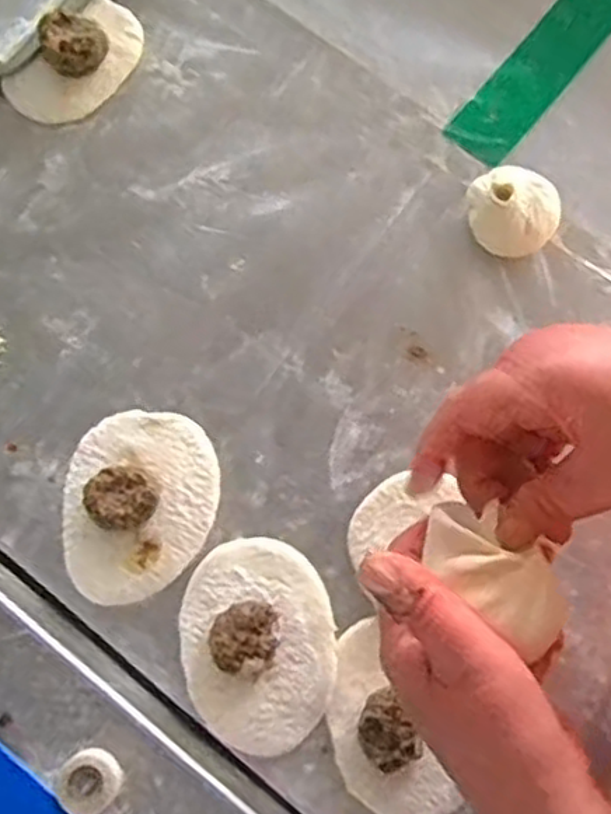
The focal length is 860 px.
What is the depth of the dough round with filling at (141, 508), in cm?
50.7
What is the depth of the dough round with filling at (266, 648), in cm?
48.5
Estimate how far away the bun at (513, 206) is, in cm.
52.9
